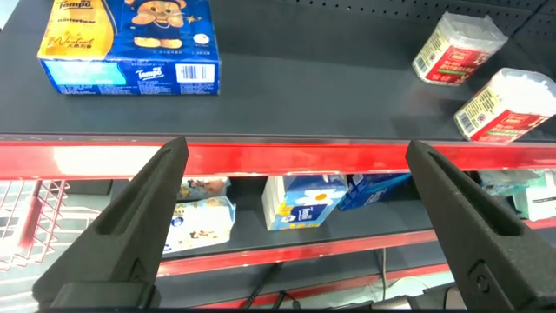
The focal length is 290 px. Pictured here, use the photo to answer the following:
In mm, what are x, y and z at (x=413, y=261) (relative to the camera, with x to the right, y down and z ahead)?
(556, 408, 1144)

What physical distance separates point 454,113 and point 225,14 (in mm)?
373

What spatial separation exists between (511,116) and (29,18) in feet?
1.917

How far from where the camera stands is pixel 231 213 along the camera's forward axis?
58.4cm

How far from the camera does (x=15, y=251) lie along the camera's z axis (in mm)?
415

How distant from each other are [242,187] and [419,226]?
0.500 m

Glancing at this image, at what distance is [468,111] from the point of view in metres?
0.387

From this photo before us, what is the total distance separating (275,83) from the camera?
36.3cm

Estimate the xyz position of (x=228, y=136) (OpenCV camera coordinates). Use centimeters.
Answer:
(-5.0, -2.5, 30.0)

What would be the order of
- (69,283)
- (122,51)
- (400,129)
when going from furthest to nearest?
1. (400,129)
2. (122,51)
3. (69,283)

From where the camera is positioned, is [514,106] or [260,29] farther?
[260,29]

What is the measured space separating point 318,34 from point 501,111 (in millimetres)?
273

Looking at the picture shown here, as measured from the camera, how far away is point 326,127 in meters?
0.338

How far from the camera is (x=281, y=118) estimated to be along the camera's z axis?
330mm

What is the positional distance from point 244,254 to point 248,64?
43.4 cm

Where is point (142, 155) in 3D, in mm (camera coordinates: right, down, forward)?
(-131, -5, 278)

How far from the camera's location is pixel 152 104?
0.988 feet

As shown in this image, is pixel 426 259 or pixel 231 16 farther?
pixel 426 259

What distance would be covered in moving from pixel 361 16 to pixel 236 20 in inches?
9.31

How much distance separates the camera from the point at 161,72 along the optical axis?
283 millimetres

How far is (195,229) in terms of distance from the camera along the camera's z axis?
1.810ft

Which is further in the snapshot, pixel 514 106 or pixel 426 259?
pixel 426 259

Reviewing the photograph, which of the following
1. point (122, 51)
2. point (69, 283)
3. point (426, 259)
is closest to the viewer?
point (69, 283)
